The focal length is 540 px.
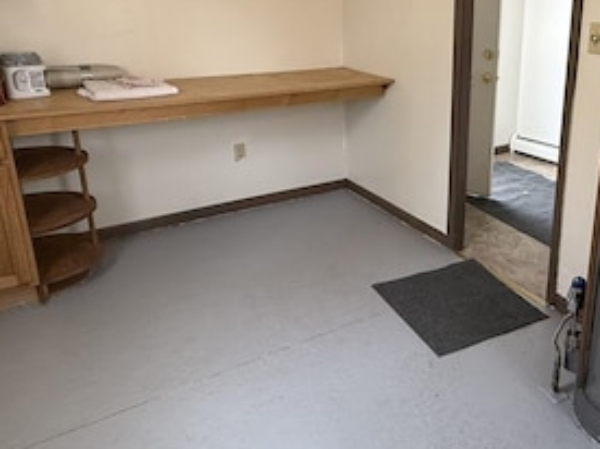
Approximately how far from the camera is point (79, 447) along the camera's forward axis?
2094 millimetres

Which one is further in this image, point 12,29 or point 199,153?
point 199,153

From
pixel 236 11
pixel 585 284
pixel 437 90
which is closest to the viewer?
pixel 585 284

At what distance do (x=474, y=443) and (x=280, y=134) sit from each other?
2477 mm

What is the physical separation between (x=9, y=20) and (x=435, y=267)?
2.45 m

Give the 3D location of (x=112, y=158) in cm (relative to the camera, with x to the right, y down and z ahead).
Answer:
(-99, -41, 346)

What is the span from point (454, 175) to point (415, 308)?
31.2 inches

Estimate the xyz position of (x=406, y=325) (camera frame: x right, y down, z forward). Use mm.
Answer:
(500, 447, 2458)

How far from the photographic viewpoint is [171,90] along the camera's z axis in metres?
2.98

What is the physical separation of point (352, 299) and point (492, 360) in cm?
76

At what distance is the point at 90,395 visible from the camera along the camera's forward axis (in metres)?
2.33

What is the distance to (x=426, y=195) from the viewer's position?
3.18 m

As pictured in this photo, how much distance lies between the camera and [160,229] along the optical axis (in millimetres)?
3665

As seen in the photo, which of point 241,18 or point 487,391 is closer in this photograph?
point 487,391

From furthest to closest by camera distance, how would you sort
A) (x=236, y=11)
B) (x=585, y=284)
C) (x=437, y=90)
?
(x=236, y=11) > (x=437, y=90) > (x=585, y=284)

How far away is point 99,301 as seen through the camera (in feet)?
9.62

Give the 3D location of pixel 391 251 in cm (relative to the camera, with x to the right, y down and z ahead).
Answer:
(55, 15, 312)

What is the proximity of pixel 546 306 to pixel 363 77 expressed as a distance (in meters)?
1.79

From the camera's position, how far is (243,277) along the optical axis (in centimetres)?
302

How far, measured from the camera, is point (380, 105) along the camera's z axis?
3.47 m

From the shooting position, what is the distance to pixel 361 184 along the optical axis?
3906 mm

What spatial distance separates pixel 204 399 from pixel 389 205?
1807 millimetres

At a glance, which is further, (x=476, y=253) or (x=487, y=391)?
(x=476, y=253)
